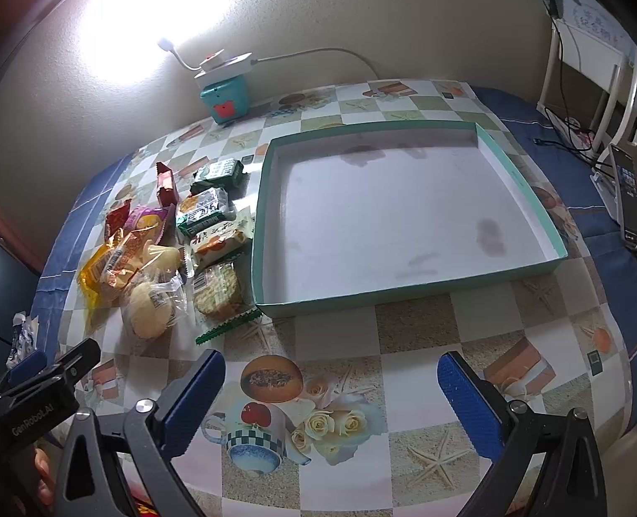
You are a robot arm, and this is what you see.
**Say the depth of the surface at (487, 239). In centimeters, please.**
20.7 cm

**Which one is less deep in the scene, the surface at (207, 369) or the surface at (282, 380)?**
the surface at (207, 369)

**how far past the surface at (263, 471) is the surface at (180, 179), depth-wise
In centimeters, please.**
21.8 cm

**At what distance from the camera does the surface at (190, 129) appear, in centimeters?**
46.7 cm

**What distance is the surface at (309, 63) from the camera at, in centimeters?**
40.1 cm

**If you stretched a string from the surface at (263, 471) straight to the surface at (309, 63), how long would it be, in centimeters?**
60.6 cm

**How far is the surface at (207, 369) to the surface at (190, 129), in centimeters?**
56.1 cm

